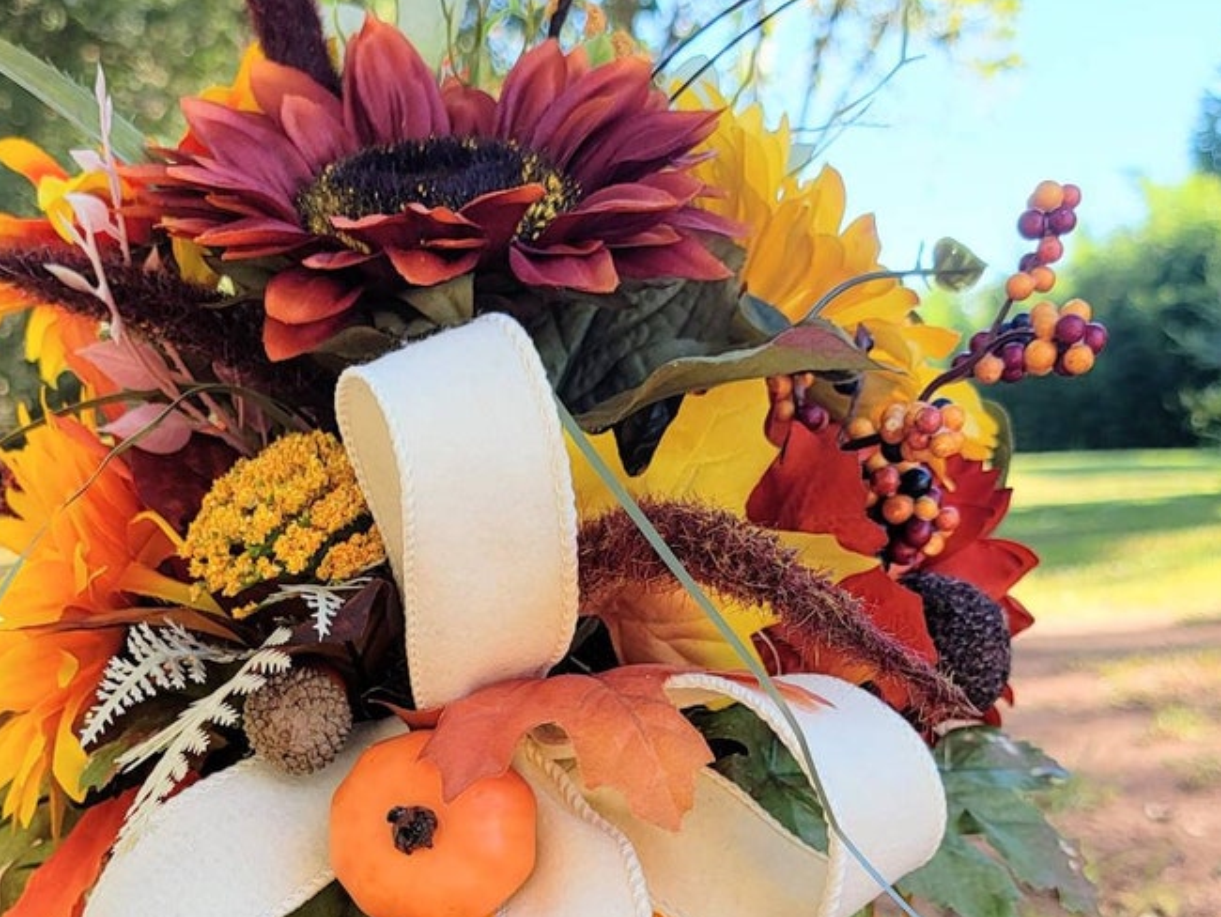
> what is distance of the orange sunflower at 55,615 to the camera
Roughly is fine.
0.65m
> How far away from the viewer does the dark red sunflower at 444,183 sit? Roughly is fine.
0.60m
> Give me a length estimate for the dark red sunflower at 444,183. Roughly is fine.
0.16m
